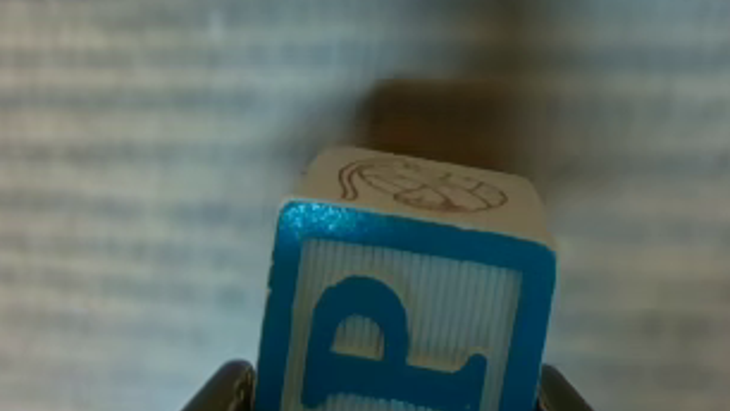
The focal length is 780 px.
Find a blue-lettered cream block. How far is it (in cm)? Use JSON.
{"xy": [411, 256], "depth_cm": 7.8}
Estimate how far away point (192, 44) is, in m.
0.120
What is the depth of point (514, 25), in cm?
11.4
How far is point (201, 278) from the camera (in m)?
0.129
